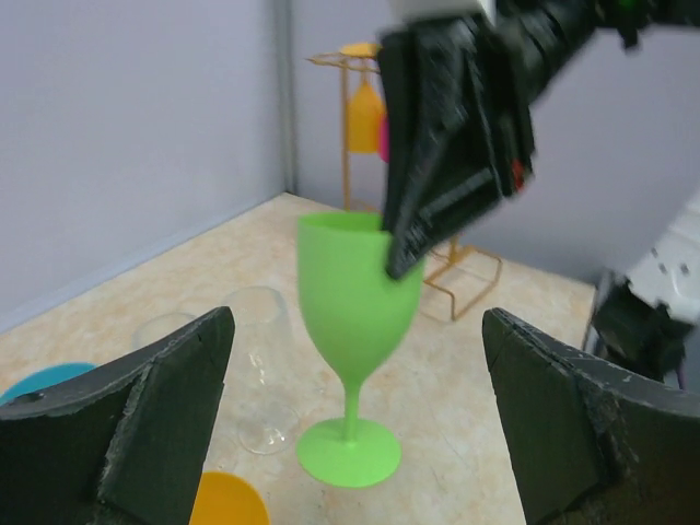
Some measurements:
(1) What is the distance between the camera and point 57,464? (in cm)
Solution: 6.4 centimeters, roughly.
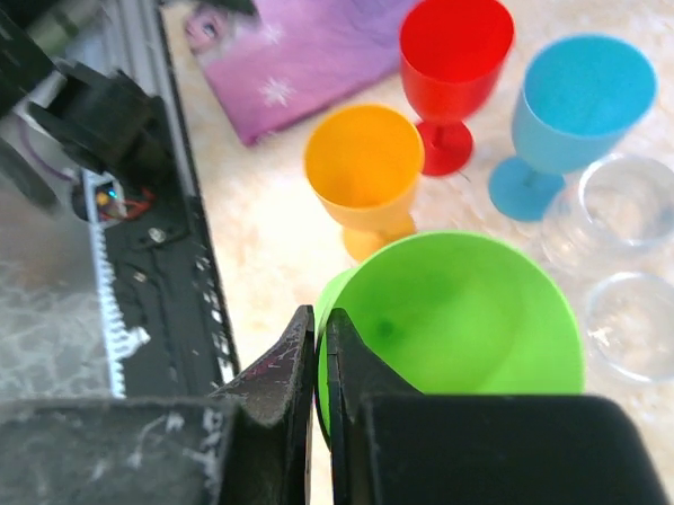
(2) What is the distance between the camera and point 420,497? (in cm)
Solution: 3.0 centimeters, roughly.
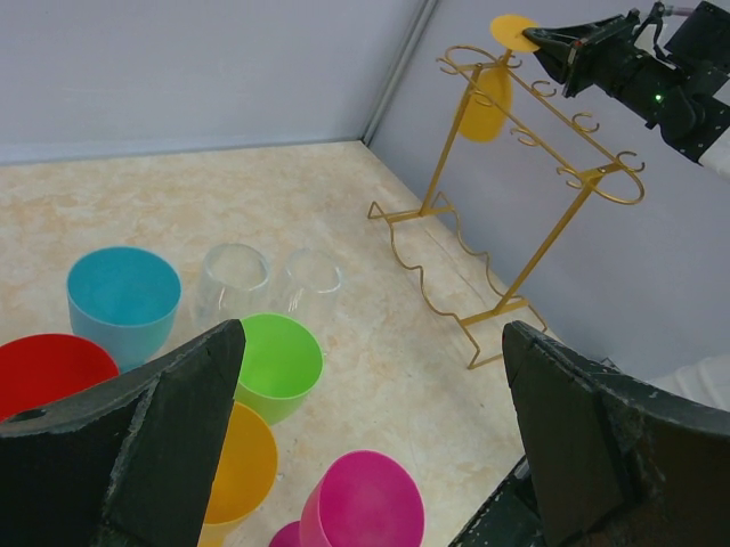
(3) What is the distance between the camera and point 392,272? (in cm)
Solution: 76.9 centimeters, roughly.
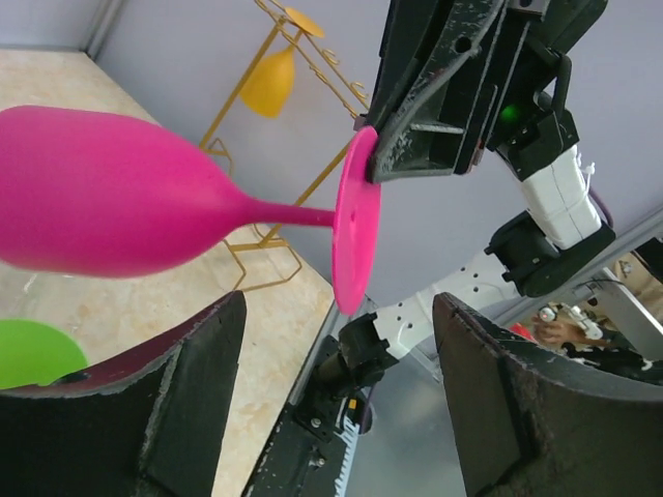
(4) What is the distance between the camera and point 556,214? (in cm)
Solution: 43.1 centimeters, roughly.
